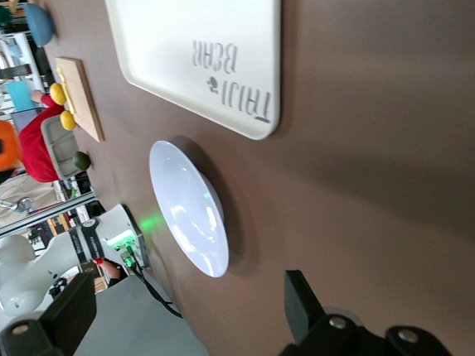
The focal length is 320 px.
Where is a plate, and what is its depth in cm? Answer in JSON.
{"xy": [188, 200], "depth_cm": 52.1}
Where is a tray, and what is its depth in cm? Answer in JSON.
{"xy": [196, 22], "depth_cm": 34.5}
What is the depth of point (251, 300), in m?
0.478
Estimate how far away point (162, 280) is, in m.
0.958
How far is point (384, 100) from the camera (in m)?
0.204
